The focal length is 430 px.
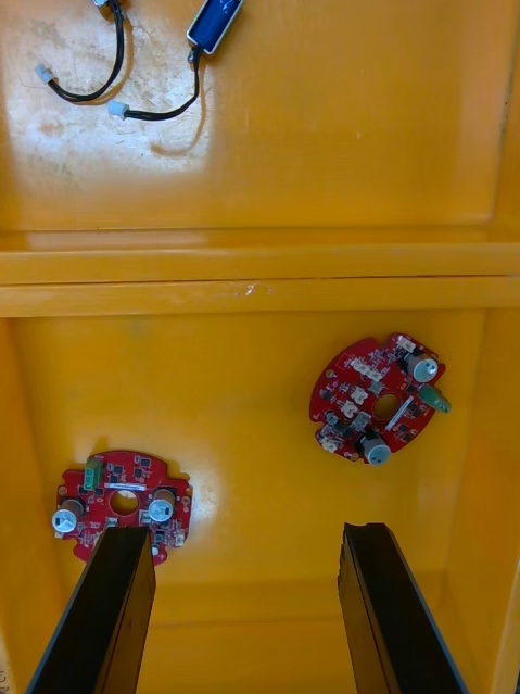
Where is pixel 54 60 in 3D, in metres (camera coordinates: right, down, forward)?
(-0.108, -0.151, 0.216)

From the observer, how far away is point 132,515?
297mm

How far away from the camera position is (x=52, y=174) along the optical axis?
23.3cm

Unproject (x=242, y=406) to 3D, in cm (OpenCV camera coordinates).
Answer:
(-1.2, 3.9, 28.2)

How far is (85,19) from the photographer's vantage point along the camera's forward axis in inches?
8.29

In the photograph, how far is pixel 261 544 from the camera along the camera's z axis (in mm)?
321

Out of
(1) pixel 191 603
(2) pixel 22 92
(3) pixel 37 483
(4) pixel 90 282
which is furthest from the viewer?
(1) pixel 191 603

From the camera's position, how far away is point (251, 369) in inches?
10.80

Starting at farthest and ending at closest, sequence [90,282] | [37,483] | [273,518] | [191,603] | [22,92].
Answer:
[191,603]
[273,518]
[37,483]
[22,92]
[90,282]

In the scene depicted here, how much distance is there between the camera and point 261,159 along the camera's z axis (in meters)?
0.238

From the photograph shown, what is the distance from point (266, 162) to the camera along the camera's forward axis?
0.239 m

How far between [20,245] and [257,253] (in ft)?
0.378

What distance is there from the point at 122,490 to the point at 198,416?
7.6cm

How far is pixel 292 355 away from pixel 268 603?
21.0 centimetres

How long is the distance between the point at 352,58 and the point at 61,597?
1.350 ft

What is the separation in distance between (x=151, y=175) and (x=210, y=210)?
38mm

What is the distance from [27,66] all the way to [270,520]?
31.9cm

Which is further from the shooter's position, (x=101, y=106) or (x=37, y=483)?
(x=37, y=483)

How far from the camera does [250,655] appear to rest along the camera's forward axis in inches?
13.04

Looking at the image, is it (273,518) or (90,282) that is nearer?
(90,282)

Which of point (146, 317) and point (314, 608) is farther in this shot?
point (314, 608)

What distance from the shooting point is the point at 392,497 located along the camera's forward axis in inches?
12.43

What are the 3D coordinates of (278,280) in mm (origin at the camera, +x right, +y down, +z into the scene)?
(8, -30, 196)
